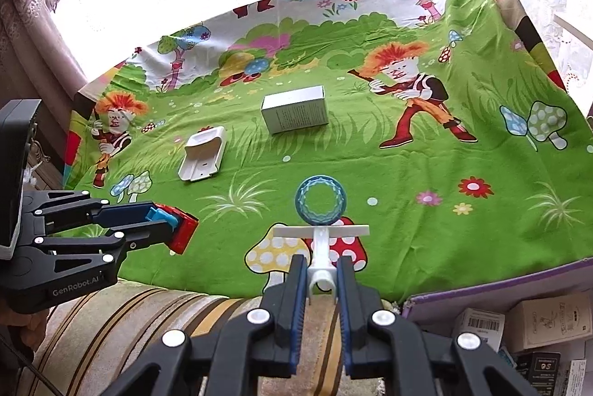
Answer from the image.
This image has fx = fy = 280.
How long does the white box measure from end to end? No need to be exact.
8 centimetres.
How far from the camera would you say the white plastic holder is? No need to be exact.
38 centimetres.
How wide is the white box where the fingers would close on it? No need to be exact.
5 centimetres.
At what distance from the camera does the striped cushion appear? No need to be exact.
14 centimetres.
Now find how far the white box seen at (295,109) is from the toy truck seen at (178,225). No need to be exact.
21 centimetres.
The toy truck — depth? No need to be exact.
21 centimetres.
